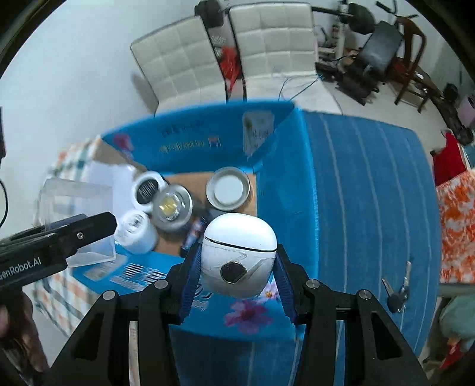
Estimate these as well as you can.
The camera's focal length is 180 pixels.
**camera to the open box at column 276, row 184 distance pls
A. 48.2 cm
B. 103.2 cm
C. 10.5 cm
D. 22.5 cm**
D. 22.5 cm

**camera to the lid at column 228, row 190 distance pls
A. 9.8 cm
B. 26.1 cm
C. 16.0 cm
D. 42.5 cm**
B. 26.1 cm

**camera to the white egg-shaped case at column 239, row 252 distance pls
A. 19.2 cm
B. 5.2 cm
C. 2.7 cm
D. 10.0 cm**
D. 10.0 cm

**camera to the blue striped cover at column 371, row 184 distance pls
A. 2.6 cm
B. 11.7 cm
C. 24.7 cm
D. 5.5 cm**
C. 24.7 cm

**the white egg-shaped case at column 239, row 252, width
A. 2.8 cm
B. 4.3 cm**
B. 4.3 cm

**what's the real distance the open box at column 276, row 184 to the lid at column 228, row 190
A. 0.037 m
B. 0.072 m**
B. 0.072 m

